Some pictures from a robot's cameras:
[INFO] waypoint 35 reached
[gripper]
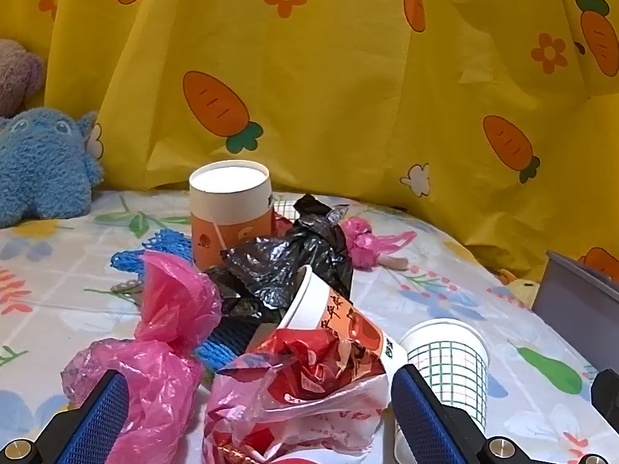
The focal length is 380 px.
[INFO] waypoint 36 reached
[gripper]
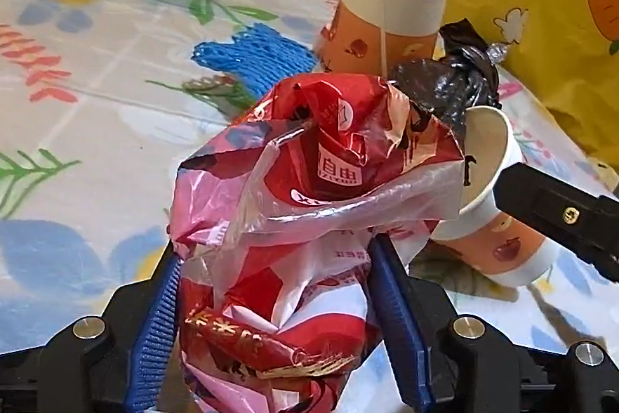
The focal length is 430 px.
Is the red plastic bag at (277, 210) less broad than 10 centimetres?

Yes.

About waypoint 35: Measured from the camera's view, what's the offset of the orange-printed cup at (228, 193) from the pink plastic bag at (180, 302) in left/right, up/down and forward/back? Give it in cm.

1.8 centimetres to the right; 6.2 centimetres up; 5.2 centimetres forward.

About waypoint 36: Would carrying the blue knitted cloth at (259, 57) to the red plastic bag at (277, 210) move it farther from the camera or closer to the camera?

Closer.

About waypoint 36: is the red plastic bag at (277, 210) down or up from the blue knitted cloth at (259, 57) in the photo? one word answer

Down.

